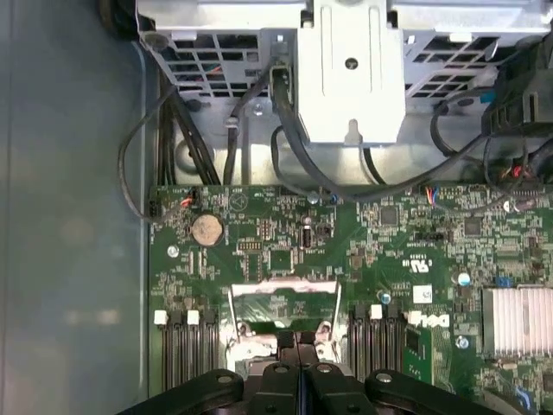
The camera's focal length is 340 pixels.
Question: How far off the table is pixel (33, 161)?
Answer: Its height is 32 mm.

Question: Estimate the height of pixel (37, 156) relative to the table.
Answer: It's 29 mm up.

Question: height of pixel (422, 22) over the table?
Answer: It's 0 mm up.

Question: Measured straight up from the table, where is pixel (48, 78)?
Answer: Its height is 24 mm.

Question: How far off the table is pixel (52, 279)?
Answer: Its height is 16 mm.

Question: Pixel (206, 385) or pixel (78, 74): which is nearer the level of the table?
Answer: It's pixel (78, 74).

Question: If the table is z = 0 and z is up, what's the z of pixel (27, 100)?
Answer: It's 36 mm up.

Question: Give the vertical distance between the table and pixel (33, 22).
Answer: Its height is 32 mm.

